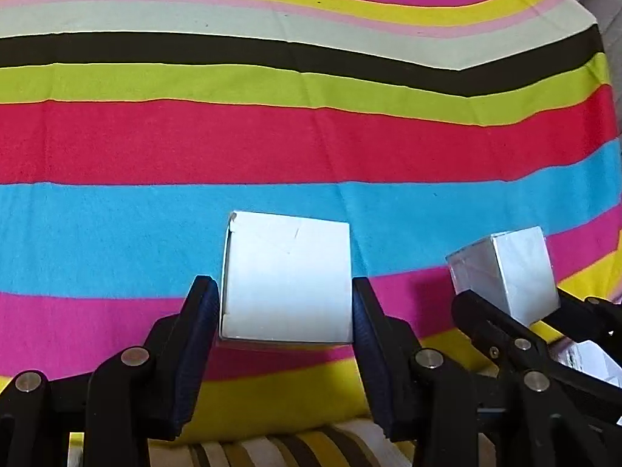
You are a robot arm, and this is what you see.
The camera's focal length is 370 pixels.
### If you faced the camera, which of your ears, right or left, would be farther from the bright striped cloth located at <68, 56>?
left

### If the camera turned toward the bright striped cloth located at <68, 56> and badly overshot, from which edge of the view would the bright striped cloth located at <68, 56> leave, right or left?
right

